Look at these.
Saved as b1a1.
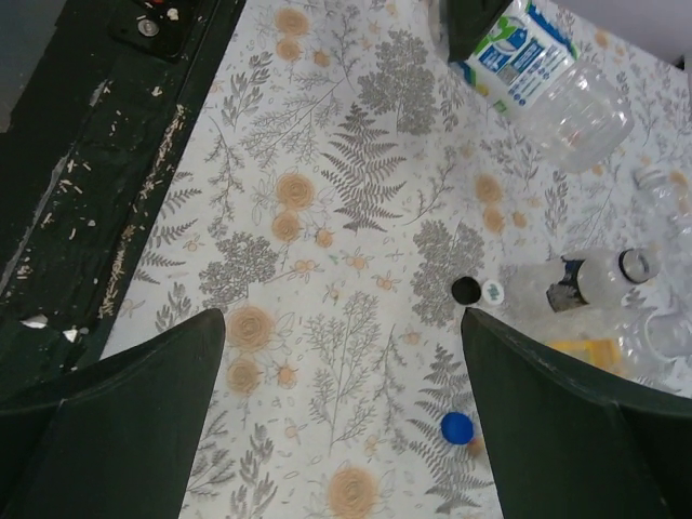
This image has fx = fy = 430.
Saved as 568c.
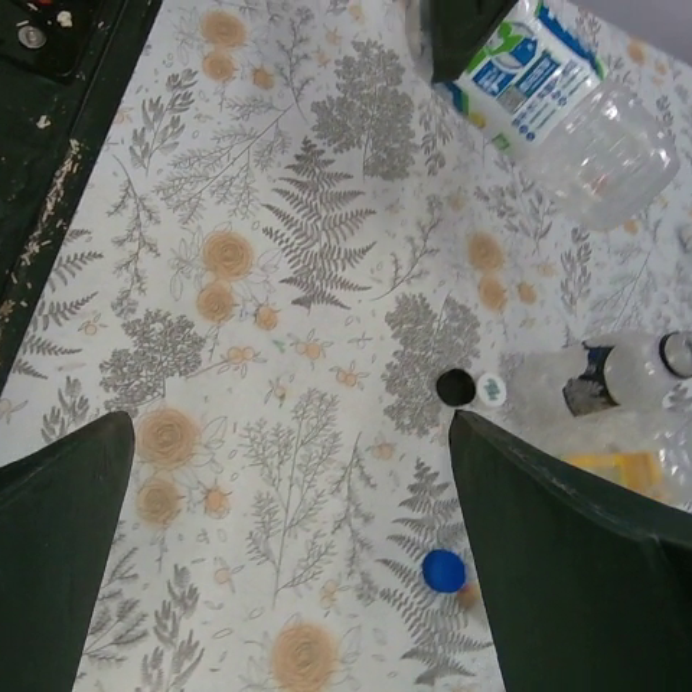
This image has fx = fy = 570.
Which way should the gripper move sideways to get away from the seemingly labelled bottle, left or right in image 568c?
left
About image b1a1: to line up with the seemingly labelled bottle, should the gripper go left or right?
right
